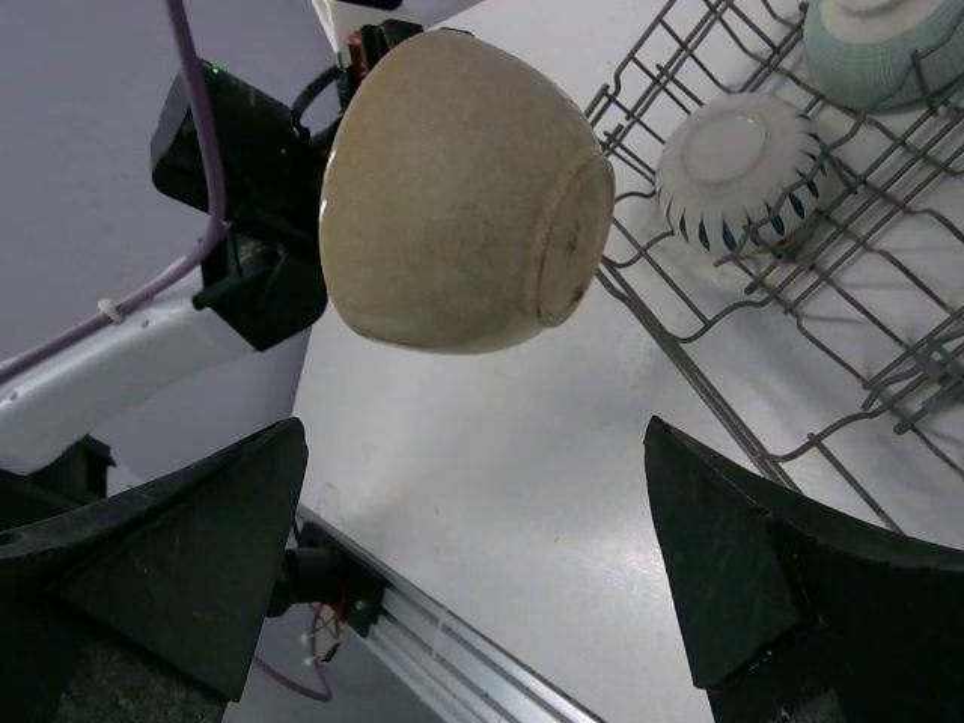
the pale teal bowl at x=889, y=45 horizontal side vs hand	right
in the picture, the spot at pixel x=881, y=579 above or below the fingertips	below
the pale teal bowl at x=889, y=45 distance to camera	0.337 m
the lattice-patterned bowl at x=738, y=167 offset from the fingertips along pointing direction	0.249 m
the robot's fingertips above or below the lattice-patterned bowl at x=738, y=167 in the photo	below
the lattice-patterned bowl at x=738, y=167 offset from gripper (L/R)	right 0.157 m
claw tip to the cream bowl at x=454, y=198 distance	0.068 m
